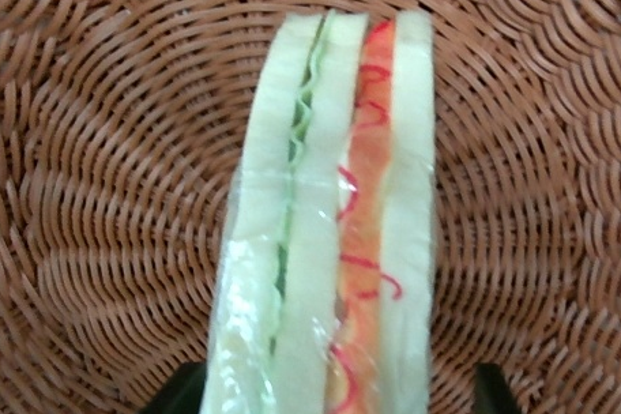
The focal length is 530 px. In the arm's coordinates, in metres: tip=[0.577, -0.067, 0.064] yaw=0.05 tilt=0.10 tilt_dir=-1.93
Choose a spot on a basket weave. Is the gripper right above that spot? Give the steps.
Basket weave: pixel (598, 147)
Where the gripper would land: (358, 305)
Error right in the image ~ 0.084 m
Error up in the image ~ 0.066 m
Image right, in the arm's axes = (cos(yaw), sin(yaw)) = (cos(0.05), sin(0.05)) = (0.999, 0.050)
Image up, in the arm's axes = (-sin(yaw), cos(yaw)) = (-0.050, 0.999)
Move = error right * image right + error up * image up = 0.084 * (0.999, 0.050) + 0.066 * (-0.050, 0.999) = (0.081, 0.070) m
New position = tip + move = (0.577, -0.067) + (0.081, 0.070) = (0.658, 0.003) m
Distance to move = sqrt(0.081**2 + 0.070**2) = 0.107 m
Lined up (within 0.02 m)? 0.107 >= 0.02, so no
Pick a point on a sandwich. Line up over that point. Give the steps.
Sandwich: pixel (332, 283)
Where the gripper would land: (358, 305)
Error right in the image ~ 0.002 m
Error up in the image ~ 0.045 m
Image right, in the arm's axes = (cos(yaw), sin(yaw)) = (cos(0.05), sin(0.05)) = (0.999, 0.050)
Image up, in the arm's axes = (-sin(yaw), cos(yaw)) = (-0.050, 0.999)
Move = error right * image right + error up * image up = 0.002 * (0.999, 0.050) + 0.045 * (-0.050, 0.999) = (0.000, 0.045) m
New position = tip + move = (0.577, -0.067) + (0.000, 0.045) = (0.577, -0.022) m
Distance to move = sqrt(0.000**2 + 0.045**2) = 0.045 m
Already lined up (within 0.02 m)? 0.045 >= 0.02, so no
